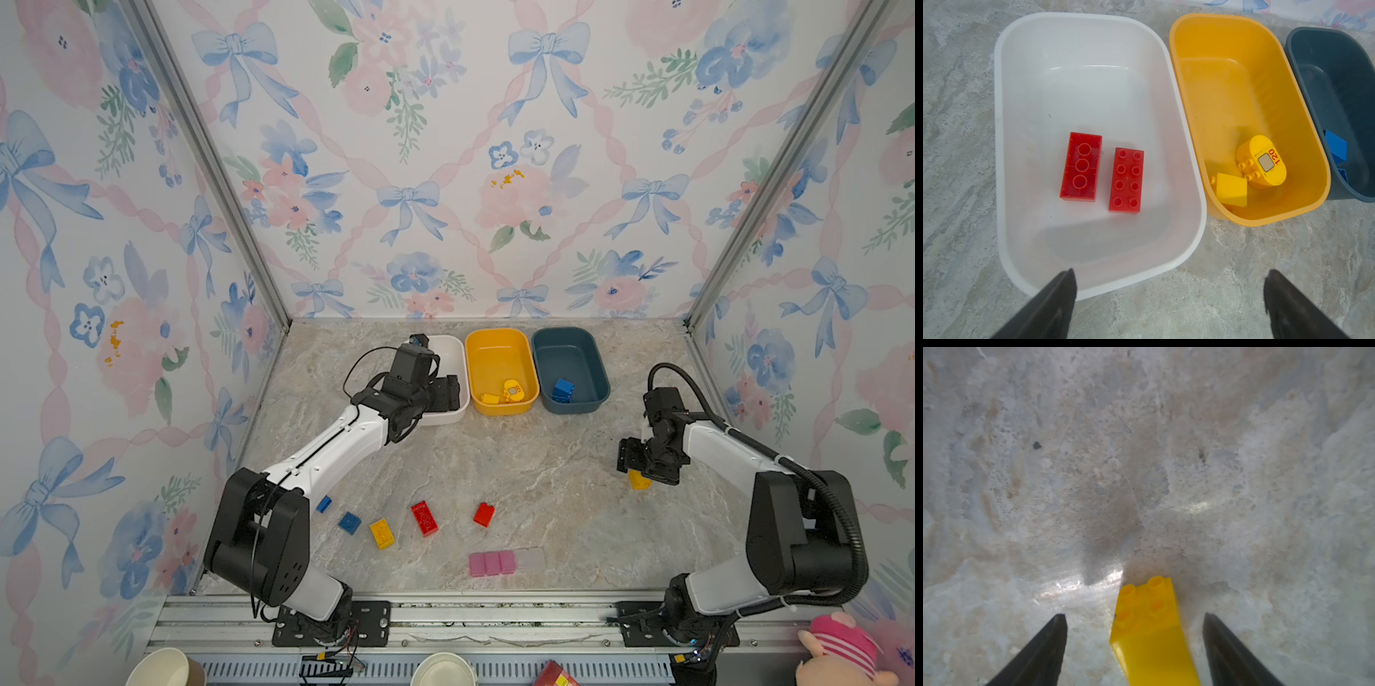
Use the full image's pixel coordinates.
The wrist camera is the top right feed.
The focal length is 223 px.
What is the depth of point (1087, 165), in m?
0.228
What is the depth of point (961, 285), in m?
0.193
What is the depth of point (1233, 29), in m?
0.307
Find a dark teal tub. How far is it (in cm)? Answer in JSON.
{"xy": [1339, 64], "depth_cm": 37.9}
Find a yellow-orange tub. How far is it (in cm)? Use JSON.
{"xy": [1218, 40], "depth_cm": 31.8}
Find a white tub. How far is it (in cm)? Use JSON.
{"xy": [1080, 40], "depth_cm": 25.4}
